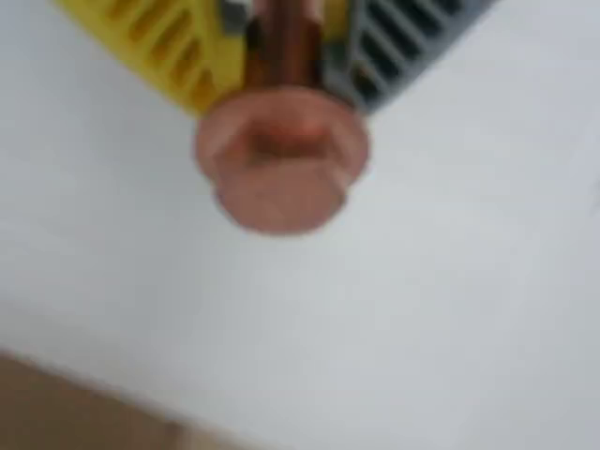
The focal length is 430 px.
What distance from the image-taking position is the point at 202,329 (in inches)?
9.56

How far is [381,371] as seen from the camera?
0.249 m

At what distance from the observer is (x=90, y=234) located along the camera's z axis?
22.7 cm

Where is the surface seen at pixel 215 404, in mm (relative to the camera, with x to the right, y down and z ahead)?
(-42, 103, 239)

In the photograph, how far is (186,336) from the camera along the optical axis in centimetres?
24.4

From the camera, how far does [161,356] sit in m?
0.244

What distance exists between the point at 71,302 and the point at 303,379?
13.7 cm

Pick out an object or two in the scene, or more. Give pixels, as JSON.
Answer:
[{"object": "copper bolt", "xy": [282, 159]}]

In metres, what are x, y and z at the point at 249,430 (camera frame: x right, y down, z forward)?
(-0.022, 0.115, 0.234)

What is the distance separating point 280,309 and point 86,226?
4.47 inches

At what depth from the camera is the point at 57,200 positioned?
0.222 m

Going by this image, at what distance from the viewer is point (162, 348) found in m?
0.244

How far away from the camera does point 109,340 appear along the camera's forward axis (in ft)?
0.791
